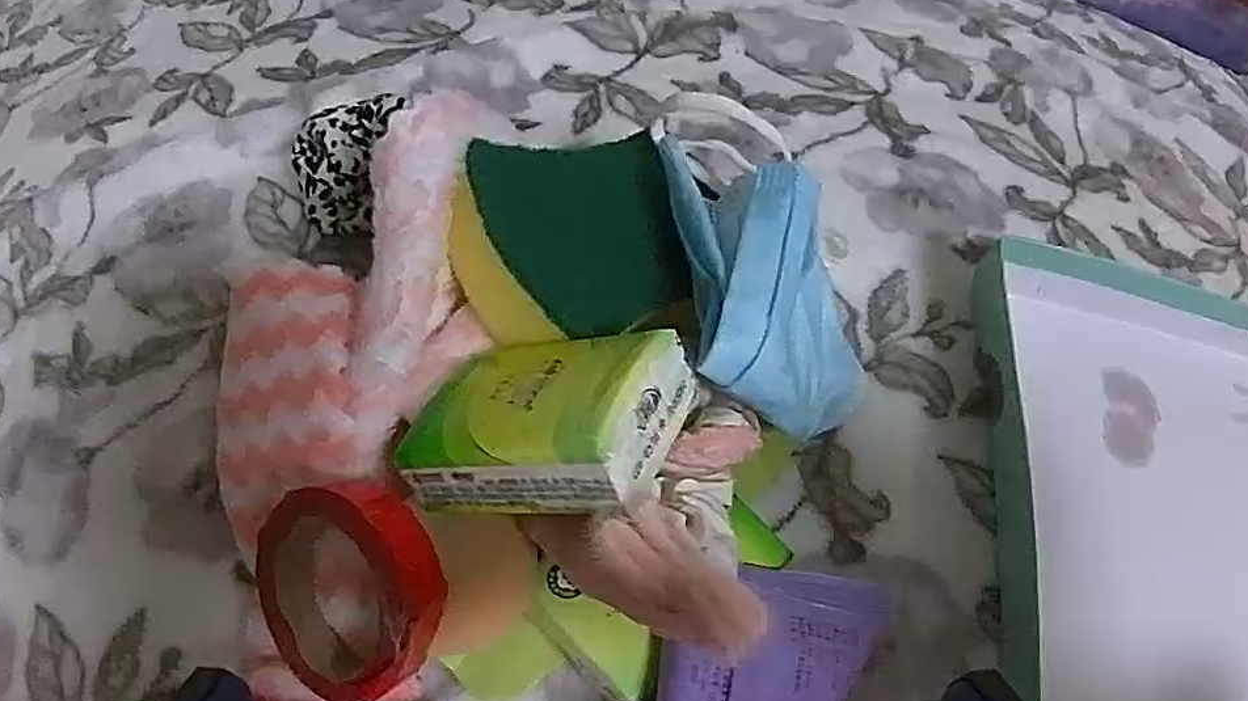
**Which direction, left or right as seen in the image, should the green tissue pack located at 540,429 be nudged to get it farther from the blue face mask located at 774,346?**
Left.

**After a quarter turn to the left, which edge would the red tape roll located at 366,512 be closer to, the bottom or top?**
Bottom.

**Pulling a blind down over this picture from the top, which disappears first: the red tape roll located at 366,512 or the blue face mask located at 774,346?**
The blue face mask.

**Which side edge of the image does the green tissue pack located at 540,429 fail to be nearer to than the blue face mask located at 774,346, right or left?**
Right.

